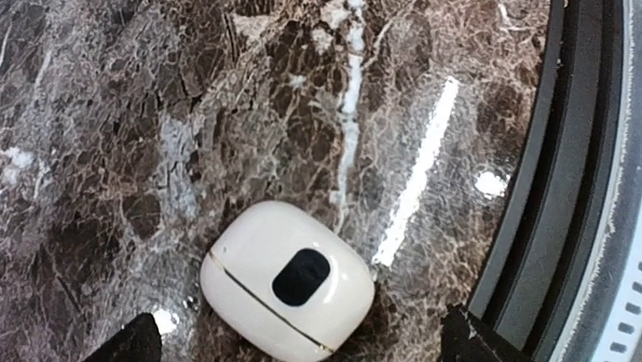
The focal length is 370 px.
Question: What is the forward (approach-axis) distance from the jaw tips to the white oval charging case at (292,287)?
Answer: 14 mm

